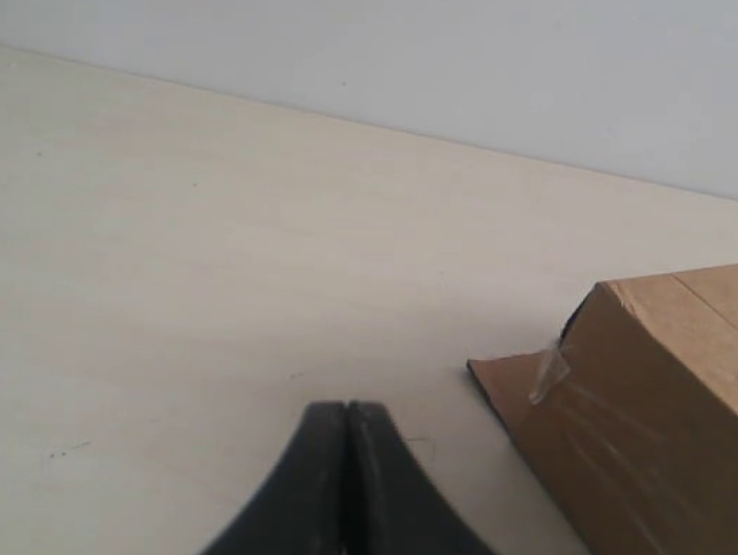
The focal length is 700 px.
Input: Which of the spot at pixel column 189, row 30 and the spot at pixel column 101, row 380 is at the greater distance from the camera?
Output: The spot at pixel column 189, row 30.
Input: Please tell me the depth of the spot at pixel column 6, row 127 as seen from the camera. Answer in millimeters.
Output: 541 millimeters.
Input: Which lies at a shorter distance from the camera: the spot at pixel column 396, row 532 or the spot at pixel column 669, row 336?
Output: The spot at pixel column 396, row 532.
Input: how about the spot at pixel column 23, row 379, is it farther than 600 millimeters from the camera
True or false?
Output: False.
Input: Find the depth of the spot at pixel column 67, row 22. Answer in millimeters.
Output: 646 millimeters.
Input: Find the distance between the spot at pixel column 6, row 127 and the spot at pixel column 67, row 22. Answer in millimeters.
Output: 161 millimeters.
